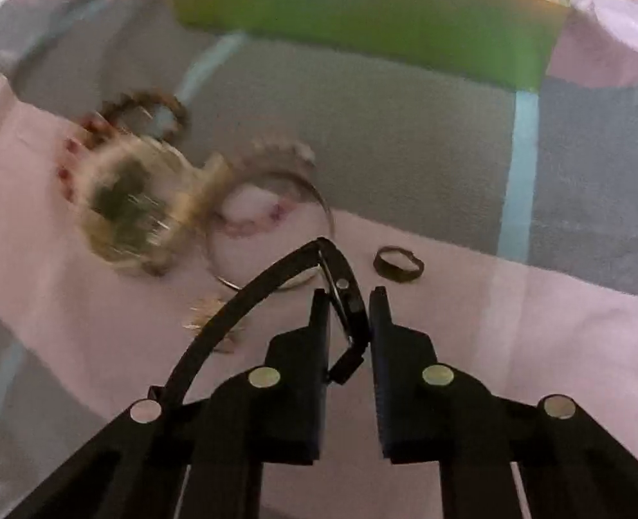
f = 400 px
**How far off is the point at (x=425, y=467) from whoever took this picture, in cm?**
13.3

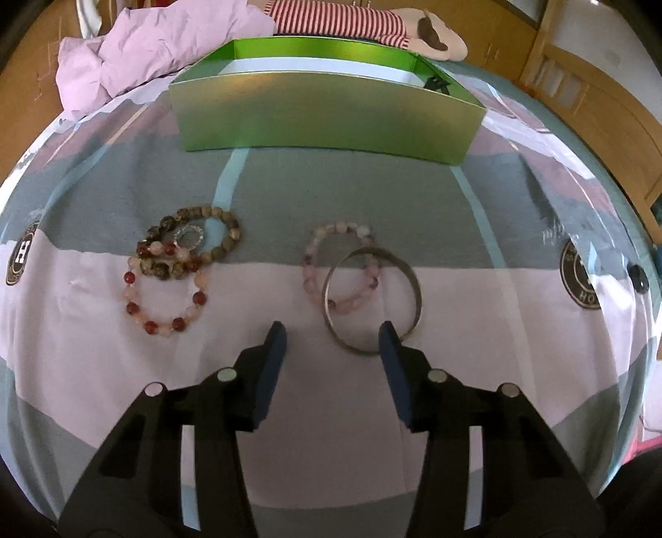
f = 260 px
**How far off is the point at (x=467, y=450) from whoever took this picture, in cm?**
4.3

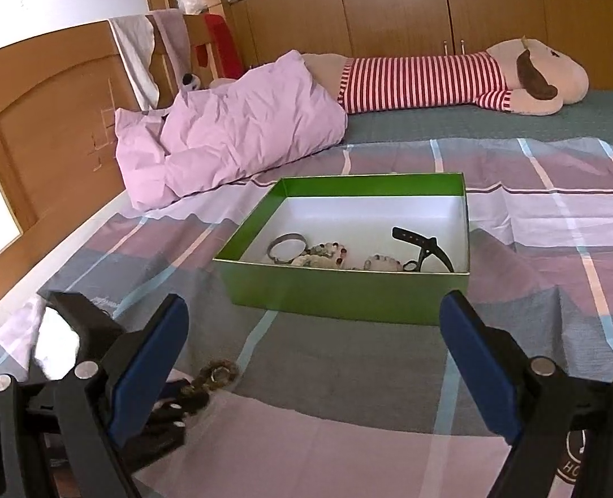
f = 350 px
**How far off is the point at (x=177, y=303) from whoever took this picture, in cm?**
10.8

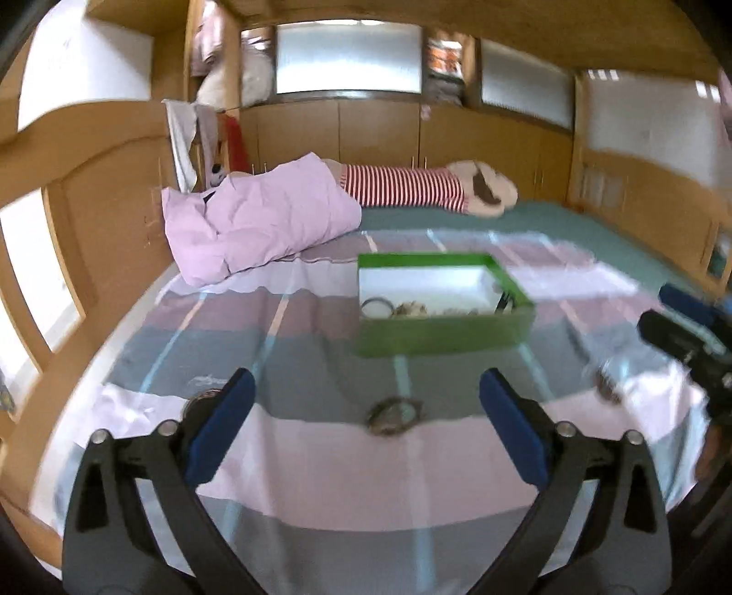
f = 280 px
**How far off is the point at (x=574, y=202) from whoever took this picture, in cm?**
134.3

